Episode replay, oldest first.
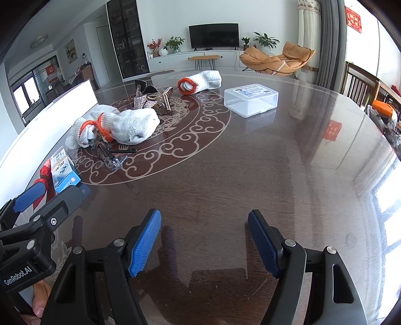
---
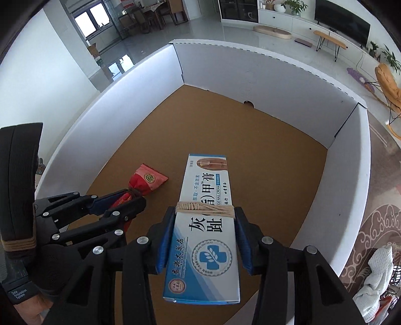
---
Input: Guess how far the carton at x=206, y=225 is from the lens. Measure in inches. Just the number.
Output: 3.9
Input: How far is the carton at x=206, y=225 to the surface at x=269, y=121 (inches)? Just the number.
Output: 6.6
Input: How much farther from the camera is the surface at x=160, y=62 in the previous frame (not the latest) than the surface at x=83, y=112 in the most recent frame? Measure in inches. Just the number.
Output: 84.3
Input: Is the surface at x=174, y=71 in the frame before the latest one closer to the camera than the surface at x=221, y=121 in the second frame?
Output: No.
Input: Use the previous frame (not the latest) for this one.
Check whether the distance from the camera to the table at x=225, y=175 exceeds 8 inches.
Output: No.
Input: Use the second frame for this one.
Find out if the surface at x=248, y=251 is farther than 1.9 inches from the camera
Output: Yes.
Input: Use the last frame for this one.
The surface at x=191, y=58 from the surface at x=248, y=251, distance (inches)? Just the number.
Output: 9.7
